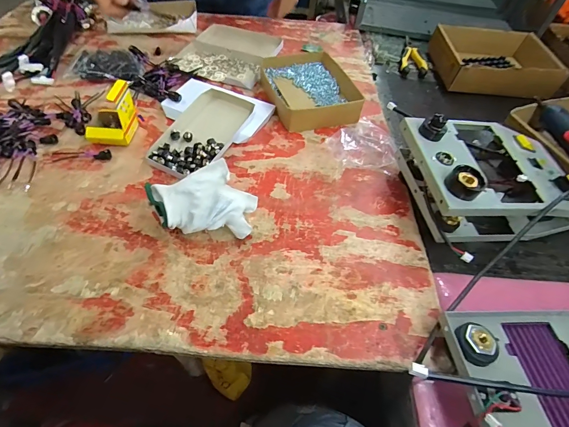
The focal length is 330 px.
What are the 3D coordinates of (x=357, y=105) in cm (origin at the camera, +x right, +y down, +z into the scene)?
(11.8, -17.5, 54.4)

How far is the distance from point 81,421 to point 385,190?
2.923ft

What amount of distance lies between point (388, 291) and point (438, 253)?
97 millimetres

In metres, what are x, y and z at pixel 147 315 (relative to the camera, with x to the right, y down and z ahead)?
(-0.143, 0.106, 0.340)

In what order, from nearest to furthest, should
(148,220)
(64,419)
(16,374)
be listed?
(148,220)
(16,374)
(64,419)

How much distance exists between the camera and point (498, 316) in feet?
1.152

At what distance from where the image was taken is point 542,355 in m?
0.344

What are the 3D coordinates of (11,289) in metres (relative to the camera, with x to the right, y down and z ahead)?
(-0.294, 0.081, 0.344)

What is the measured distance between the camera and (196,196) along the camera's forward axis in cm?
38.1

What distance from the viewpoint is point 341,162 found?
1.644ft

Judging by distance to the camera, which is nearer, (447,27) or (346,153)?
(346,153)

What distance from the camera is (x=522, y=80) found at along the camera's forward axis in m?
0.621

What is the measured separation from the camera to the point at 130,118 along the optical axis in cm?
49.2

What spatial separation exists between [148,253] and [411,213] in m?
0.342

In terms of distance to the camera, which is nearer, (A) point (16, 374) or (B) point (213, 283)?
(B) point (213, 283)

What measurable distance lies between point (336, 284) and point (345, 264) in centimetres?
3.0

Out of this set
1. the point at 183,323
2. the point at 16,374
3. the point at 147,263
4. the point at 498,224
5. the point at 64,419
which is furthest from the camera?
the point at 64,419

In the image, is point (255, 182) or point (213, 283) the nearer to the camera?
point (213, 283)

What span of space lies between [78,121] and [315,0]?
5.796 feet

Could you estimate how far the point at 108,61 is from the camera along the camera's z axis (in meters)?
0.593

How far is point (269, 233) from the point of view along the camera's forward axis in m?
0.418

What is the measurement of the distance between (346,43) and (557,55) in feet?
1.396

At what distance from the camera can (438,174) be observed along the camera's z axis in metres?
0.391
